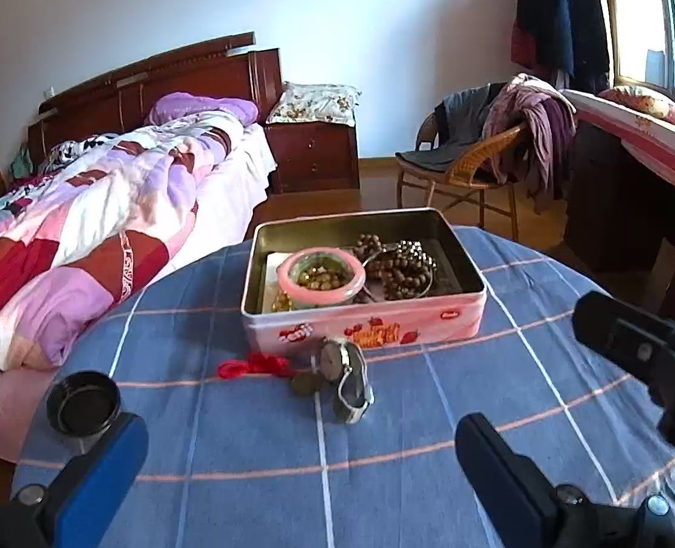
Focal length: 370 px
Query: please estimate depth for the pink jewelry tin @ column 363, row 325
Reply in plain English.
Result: About 28.3 cm from the camera.
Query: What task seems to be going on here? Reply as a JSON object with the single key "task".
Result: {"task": "sorting jewelry and small accessories into or out of a tin"}
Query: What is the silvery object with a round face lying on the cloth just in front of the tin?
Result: It is a wristwatch.
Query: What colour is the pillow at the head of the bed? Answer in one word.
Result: Purple
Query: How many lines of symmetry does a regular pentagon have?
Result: A regular pentagon has five lines of symmetry.
